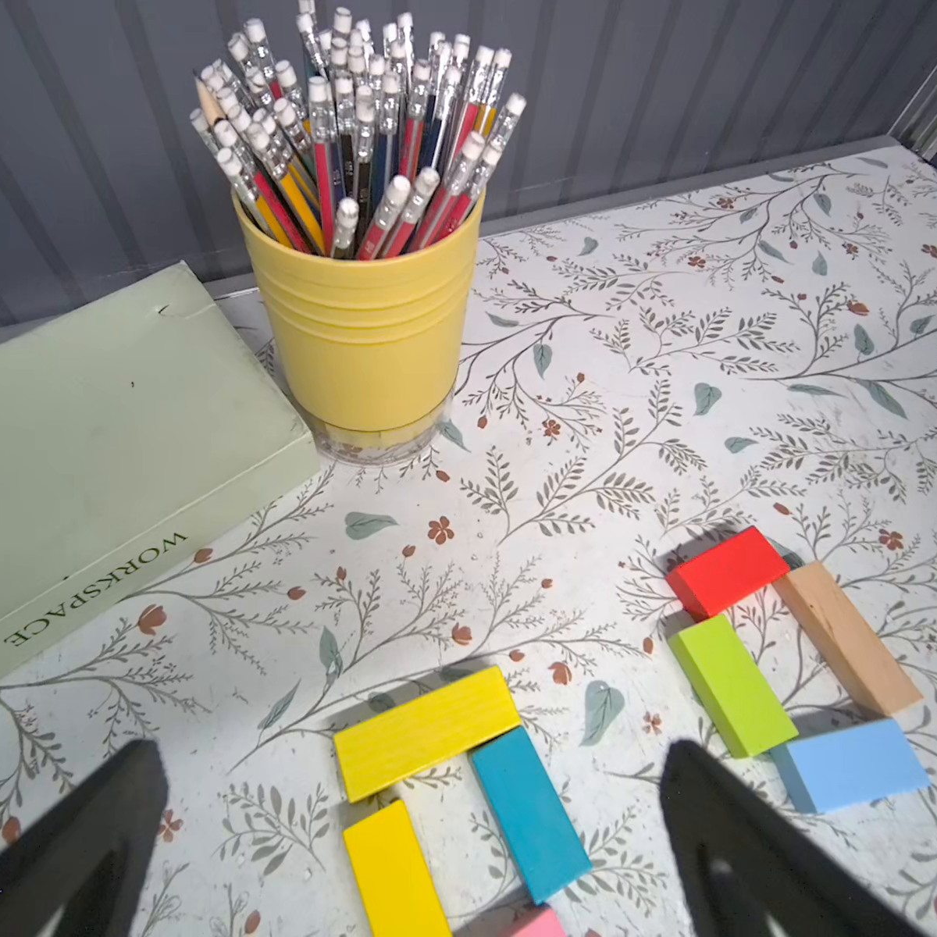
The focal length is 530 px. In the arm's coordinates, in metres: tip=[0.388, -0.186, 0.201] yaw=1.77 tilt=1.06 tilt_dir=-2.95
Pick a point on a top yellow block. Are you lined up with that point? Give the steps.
Top yellow block: pixel (422, 732)
Spot straight below the gripper: (399, 812)
Offset right in the picture ≈ 0.011 m
Offset up in the picture ≈ 0.031 m
Picture right, in the arm's axes = (cos(yaw), sin(yaw)) = (cos(1.77), sin(1.77)) = (-0.198, 0.980)
Picture up, in the arm's axes = (-sin(yaw), cos(yaw)) = (-0.980, -0.198)
Move = offset right × picture right + offset up × picture up = 0.011 × (-0.198, 0.980) + 0.031 × (-0.980, -0.198) = (-0.033, 0.005) m
Goal = tip + move = (0.388, -0.186) + (-0.033, 0.005) = (0.355, -0.181) m
Distance to move = √((-0.033)² + 0.005²) = 0.033 m
Lined up (within 0.02 m)? 0.033 ≥ 0.02, so no
